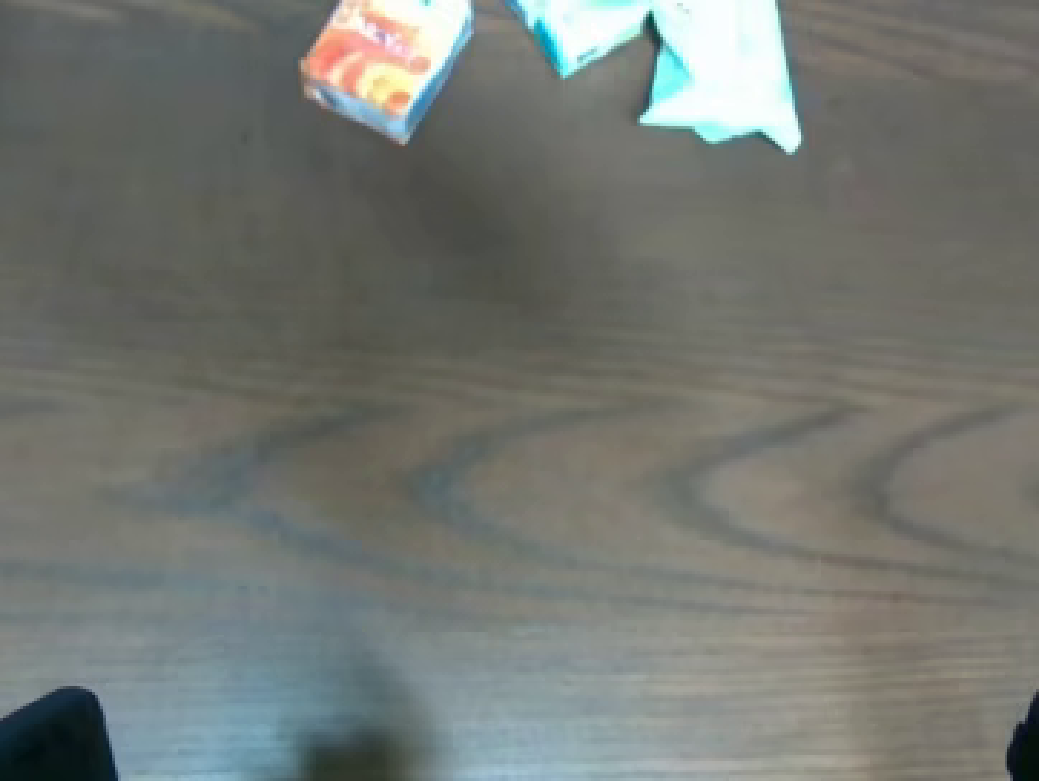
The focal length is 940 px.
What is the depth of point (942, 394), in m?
0.462
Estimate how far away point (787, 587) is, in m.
0.427
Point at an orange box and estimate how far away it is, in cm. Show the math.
Position in the image: (394, 35)
Endpoints: (331, 15), (444, 79)
Size in the image = sqrt((444 - 331)**2 + (79 - 15)**2) = 130 px
Real size ~ 5.7 cm
Distance from the camera = focal length * real size / size in the image = 940 * 5.7 / 130 = 41.2 cm
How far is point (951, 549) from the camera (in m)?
0.446
